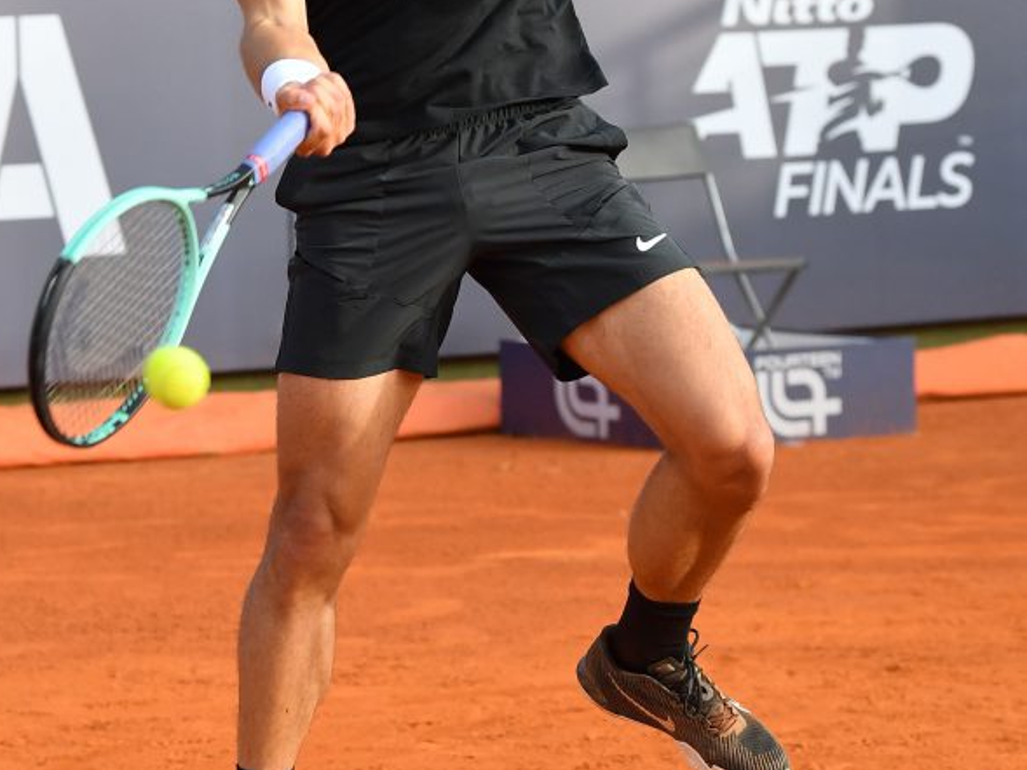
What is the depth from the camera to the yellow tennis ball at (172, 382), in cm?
655.1
